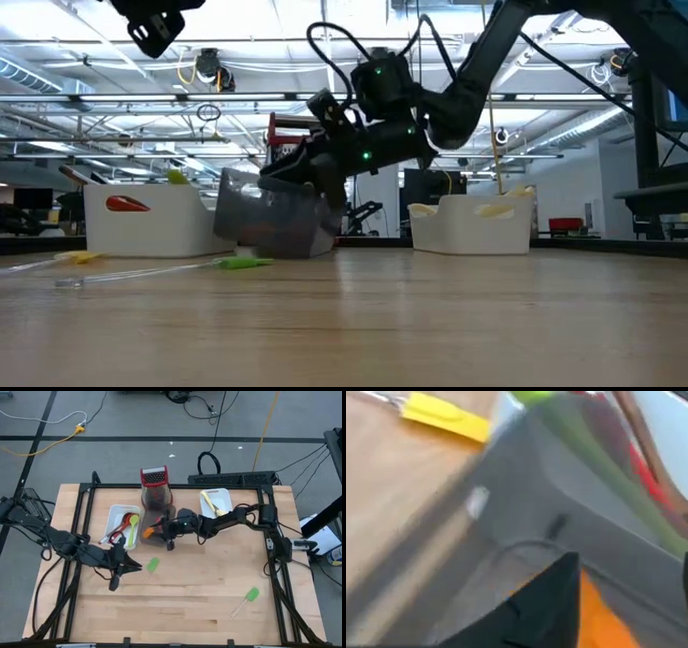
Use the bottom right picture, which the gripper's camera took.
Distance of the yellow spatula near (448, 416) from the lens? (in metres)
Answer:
About 0.272 metres.
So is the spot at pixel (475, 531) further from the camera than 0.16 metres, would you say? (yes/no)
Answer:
Yes.
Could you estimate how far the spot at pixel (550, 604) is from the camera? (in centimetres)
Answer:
About 7.5 centimetres.
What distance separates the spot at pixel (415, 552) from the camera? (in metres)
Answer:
About 0.200 metres.
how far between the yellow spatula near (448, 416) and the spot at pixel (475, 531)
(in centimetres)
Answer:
About 9.3 centimetres.
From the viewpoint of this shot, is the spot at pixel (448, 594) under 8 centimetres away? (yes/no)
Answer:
No.
